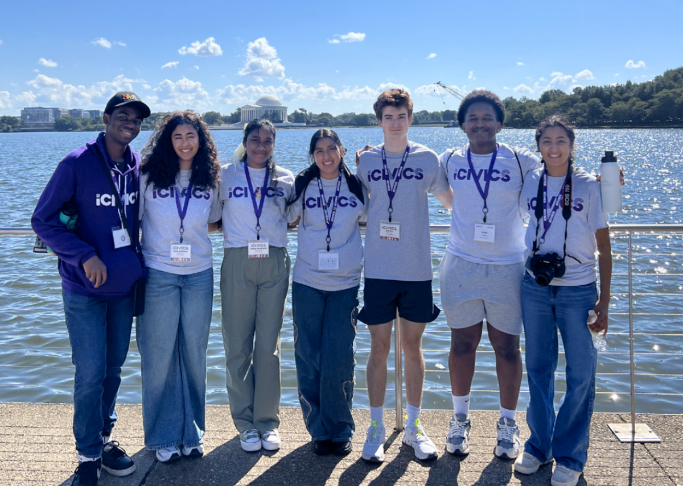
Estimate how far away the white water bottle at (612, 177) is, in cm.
268.9
